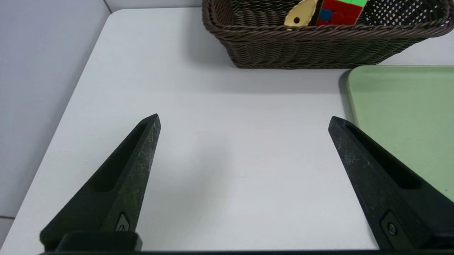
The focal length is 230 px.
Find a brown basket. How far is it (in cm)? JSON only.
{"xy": [237, 13], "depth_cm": 41.0}
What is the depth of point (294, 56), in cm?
32.7
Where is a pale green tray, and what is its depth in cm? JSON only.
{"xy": [401, 96], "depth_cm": 32.2}
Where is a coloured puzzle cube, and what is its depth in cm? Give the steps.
Pixel: (339, 11)
Edges: (319, 12), (360, 12)
Size in pixels = 360 - 319 = 41 px
Actual size: about 5.7 cm
Depth = focal length * actual size / size in pixels = 230 * 5.7 / 41 = 32.0 cm
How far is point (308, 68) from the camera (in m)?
0.36
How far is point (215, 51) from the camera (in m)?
0.39
